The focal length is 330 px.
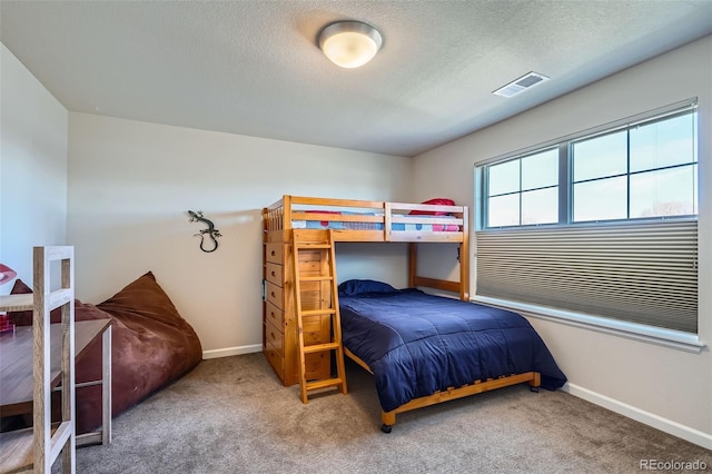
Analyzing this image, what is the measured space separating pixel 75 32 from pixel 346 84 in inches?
67.5

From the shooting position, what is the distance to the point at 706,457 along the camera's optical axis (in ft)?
6.19

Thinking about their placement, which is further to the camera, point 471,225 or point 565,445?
point 471,225

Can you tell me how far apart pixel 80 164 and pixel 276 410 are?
294 centimetres

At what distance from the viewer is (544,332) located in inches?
114

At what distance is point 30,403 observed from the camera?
970 millimetres

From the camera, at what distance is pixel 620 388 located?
94.2 inches

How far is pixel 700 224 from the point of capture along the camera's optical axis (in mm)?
2027

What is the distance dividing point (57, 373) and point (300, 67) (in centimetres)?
215

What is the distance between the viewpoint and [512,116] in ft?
10.6

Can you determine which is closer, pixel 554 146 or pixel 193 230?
pixel 554 146

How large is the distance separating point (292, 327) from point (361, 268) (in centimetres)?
159

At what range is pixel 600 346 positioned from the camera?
251cm

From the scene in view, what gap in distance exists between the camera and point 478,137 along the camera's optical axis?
11.9 ft

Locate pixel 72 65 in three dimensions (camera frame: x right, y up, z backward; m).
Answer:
(-1.99, 1.21, -2.32)

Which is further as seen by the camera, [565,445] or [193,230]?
[193,230]

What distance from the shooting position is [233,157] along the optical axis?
3.71 metres

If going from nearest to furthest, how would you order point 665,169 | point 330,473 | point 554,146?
point 330,473
point 665,169
point 554,146

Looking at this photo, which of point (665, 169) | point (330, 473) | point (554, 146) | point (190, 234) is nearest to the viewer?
point (330, 473)

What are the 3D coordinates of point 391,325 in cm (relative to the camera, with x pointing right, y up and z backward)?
(26, -66, -245)

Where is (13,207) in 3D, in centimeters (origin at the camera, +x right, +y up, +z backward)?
(-237, 20, -228)

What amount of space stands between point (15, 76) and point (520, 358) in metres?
4.20

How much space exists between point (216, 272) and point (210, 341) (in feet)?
2.44
